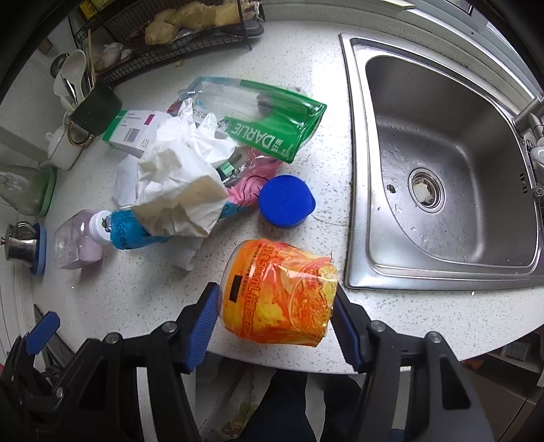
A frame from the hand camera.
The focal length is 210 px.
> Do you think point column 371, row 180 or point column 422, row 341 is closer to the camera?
point column 422, row 341
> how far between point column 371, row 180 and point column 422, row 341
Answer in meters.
0.161
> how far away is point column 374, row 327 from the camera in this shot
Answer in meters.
0.073
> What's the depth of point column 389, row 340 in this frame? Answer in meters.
0.064
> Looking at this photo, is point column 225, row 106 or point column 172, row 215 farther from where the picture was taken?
point column 225, row 106
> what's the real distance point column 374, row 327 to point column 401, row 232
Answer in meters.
0.137
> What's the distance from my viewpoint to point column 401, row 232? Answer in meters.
0.175
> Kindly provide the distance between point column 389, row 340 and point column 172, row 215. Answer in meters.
0.130
